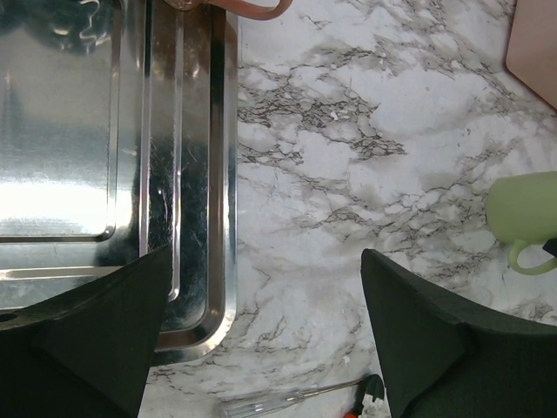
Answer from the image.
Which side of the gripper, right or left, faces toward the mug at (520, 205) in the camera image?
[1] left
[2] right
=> 2
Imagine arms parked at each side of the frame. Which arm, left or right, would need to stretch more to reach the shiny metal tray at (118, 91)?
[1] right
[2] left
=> 1
